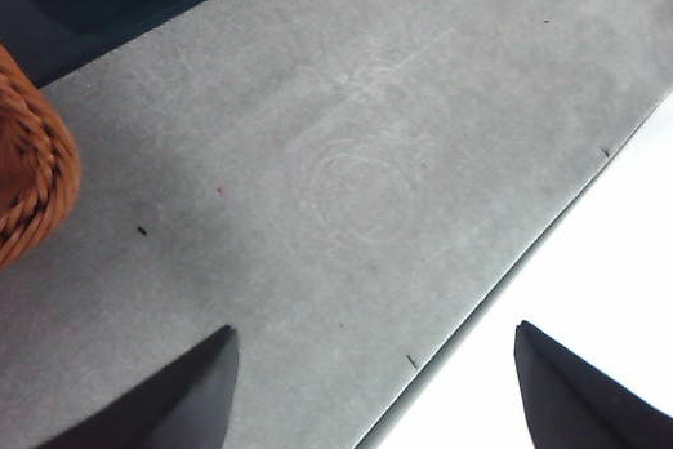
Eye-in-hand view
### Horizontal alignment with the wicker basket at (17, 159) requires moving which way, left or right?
Going by the photo, left.

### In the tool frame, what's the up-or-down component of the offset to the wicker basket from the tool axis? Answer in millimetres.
Move 5mm up.

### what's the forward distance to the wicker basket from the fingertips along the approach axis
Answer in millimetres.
The wicker basket is 117mm ahead.

